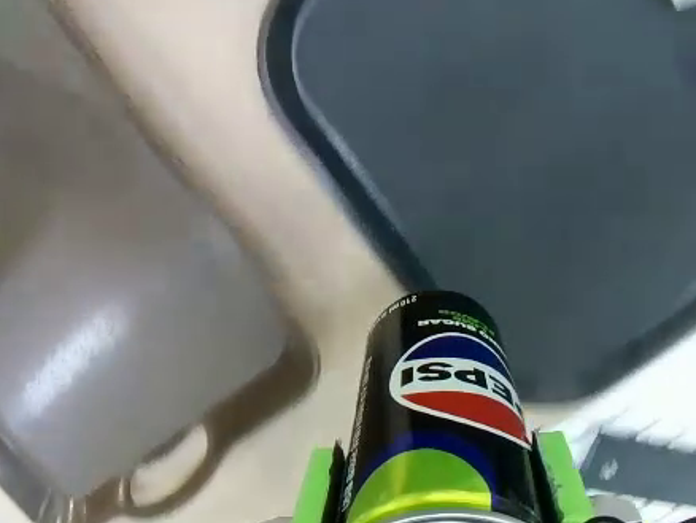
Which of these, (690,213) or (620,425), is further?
(620,425)

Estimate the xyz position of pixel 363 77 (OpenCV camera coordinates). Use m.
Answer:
(0.006, -0.090, 0.271)

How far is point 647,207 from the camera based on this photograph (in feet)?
0.892

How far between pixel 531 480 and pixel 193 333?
0.806 ft

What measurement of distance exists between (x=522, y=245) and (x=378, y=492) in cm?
20.5

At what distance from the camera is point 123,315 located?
324 millimetres

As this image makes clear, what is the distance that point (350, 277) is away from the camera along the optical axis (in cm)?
30.3

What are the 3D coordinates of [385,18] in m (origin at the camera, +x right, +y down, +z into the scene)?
(0.016, -0.118, 0.261)

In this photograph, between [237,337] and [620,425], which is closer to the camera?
[237,337]

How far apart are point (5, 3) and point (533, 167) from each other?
1.036ft

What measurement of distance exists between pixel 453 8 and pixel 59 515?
431mm

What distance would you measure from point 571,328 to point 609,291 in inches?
1.15

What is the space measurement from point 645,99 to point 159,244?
26.8 centimetres

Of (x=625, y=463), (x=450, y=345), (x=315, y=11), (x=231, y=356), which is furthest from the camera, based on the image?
(x=625, y=463)

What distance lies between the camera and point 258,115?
28.5 cm

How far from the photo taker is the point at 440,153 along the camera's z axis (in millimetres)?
277

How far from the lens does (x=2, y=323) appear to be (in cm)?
33.9

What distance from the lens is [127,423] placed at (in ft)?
1.141

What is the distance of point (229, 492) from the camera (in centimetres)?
35.6

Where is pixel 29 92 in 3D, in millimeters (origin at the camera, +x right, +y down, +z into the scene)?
(-186, -101, 291)

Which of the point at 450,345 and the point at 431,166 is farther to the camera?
the point at 431,166

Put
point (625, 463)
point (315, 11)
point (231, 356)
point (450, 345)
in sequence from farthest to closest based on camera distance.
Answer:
point (625, 463) → point (231, 356) → point (315, 11) → point (450, 345)

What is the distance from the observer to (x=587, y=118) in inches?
10.35
